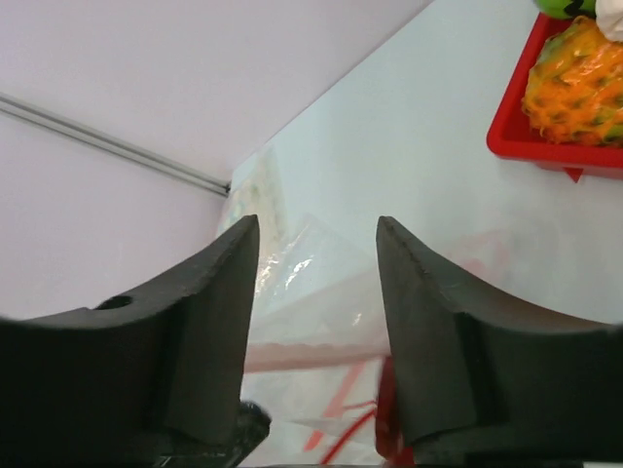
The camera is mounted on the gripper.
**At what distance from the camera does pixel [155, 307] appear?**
Estimated at 7.0 centimeters.

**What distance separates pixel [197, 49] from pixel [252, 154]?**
About 22.0 centimeters, straight-line.

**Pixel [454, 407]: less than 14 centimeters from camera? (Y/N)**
Y

